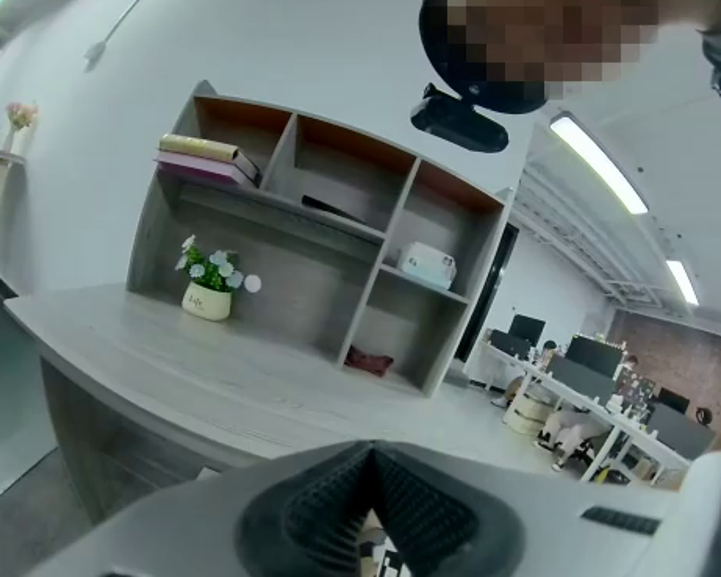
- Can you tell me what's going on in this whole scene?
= A gripper is pointed toward a pale wooden desk with built-in shelves that hold a few items. Behind it to the right is an open office where people sit at white desks with monitors. The view is tilted, and long lights run along the ceiling.
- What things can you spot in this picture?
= I can see a desk with shelves, some books, a potted plant with flowers, a white box, a dark red item, ceiling lights, and people at desks with monitors.
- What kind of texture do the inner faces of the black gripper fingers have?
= A ridged, grid-like texture
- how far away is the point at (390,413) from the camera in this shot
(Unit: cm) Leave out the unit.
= 40.0
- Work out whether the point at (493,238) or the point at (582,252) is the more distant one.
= point at (582,252)
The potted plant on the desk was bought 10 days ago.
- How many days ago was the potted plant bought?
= The potted plant was bought 10 days ago.
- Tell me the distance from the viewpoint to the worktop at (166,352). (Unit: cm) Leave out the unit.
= 32.2
